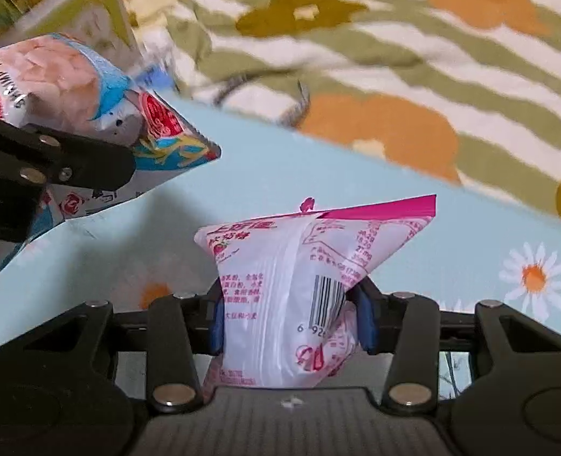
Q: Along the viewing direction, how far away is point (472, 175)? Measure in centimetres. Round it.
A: It's 48 centimetres away.
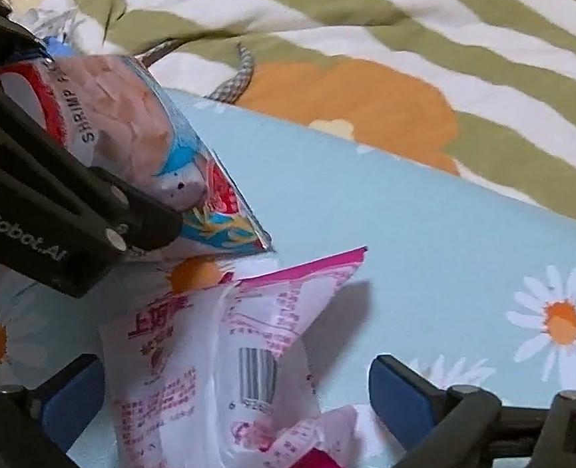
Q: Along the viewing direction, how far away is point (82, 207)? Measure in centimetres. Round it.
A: It's 11 centimetres away.
